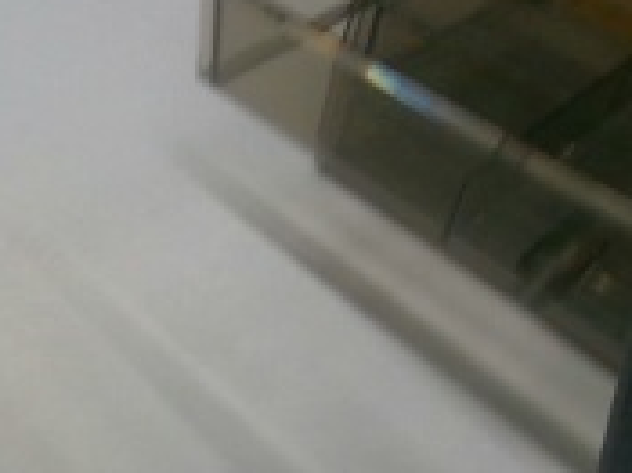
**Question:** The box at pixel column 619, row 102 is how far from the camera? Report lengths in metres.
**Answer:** 0.221 m

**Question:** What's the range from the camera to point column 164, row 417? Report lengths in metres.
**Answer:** 0.209 m

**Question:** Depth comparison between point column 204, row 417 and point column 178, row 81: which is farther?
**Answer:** Point column 178, row 81

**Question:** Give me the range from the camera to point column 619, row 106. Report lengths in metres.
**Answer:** 0.224 m

